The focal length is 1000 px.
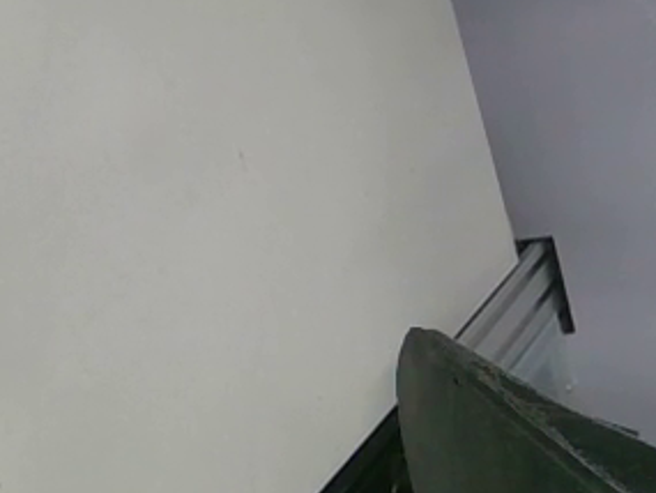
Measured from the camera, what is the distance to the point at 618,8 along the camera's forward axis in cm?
81.6

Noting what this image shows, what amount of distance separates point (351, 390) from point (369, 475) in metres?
0.058

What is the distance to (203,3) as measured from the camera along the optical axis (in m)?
0.560

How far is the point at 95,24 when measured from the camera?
1.610ft

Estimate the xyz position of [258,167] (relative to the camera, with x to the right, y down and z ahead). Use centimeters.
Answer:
(-4.3, -4.7, 59.6)

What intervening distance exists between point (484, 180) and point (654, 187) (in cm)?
14.3

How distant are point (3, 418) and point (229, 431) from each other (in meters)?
0.160

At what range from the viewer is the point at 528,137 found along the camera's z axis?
2.935 feet

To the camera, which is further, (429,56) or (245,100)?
(429,56)

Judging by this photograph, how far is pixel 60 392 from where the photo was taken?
0.461 metres

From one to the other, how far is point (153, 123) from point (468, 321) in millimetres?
365

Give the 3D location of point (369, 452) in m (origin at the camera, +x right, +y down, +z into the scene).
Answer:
(0.025, 0.136, 0.674)

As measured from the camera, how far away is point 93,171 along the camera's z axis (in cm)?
48.6

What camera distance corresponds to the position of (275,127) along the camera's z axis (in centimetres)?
60.9

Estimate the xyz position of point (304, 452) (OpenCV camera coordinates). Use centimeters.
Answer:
(-1.6, 12.6, 62.0)

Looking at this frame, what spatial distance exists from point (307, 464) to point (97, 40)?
288 mm

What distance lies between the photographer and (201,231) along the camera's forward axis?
0.550m

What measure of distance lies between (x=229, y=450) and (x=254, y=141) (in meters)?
0.180

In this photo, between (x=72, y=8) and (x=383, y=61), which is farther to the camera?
(x=383, y=61)

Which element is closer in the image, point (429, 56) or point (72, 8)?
point (72, 8)

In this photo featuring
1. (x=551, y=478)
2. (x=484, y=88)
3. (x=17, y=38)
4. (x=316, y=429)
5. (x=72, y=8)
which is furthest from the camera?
(x=484, y=88)

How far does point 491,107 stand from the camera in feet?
2.935

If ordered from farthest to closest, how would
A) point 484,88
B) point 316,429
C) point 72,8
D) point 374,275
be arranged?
1. point 484,88
2. point 374,275
3. point 316,429
4. point 72,8
